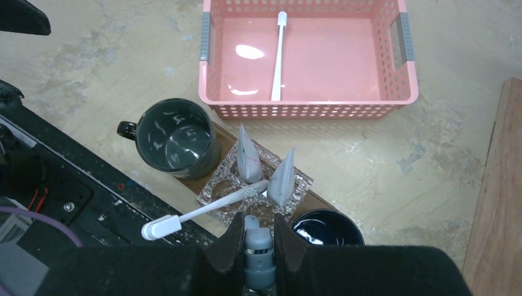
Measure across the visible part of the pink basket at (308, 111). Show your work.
True size ≈ 29.8 cm
Edge pixels: (199, 60), (414, 60)
Apparent size = 414 - 199 = 215 px
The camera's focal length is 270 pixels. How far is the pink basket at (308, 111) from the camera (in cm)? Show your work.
Distance from the camera = focal length * true size / apparent size = 270 * 29.8 / 215 = 37.4 cm
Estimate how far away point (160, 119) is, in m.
0.343
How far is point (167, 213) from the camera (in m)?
0.405
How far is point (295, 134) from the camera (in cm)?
43.1
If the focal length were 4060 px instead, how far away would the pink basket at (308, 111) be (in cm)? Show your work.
Distance from the camera = focal length * true size / apparent size = 4060 * 29.8 / 215 = 562.7 cm
